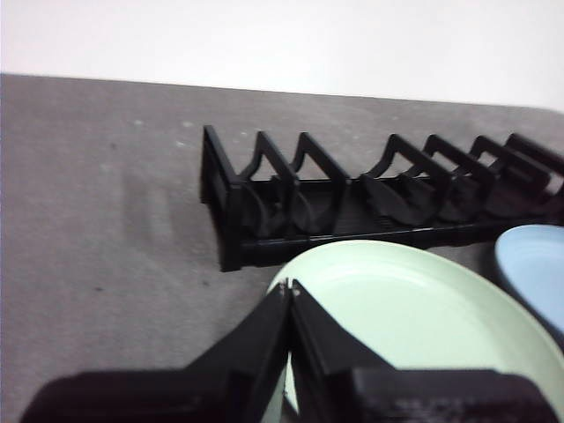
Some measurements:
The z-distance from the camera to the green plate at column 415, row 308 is 320 mm.
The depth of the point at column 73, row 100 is 571 mm.
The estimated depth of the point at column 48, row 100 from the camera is 556 mm.
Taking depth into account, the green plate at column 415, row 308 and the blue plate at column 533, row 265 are 169 mm apart.
